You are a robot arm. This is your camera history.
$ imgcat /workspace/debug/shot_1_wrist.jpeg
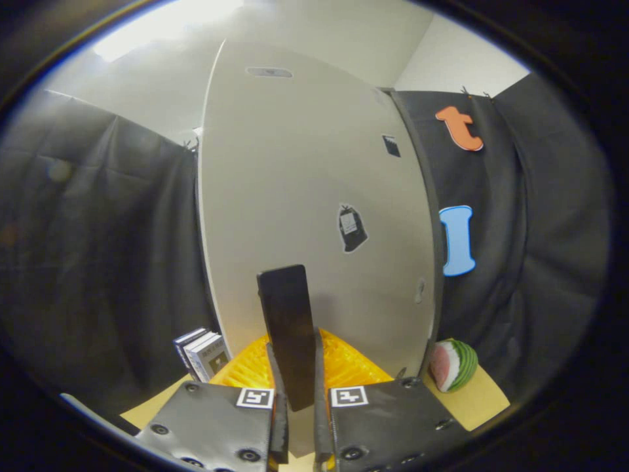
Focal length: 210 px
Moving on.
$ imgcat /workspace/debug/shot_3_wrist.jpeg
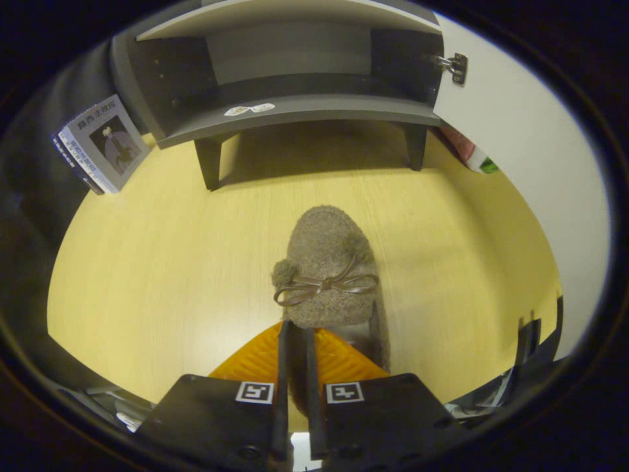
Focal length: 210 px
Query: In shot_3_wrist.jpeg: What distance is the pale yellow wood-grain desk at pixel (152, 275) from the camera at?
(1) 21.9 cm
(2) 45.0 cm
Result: 1
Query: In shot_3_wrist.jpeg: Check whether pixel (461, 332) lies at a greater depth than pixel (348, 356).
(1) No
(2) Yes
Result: 2
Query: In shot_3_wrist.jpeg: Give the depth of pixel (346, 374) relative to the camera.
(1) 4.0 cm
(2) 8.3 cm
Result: 2
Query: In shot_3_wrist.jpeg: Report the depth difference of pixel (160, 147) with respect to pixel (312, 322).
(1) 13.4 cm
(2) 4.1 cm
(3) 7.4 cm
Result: 2
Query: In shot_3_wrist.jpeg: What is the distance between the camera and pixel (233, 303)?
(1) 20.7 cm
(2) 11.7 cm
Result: 1
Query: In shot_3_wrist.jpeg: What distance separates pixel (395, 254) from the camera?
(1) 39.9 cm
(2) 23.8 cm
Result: 2
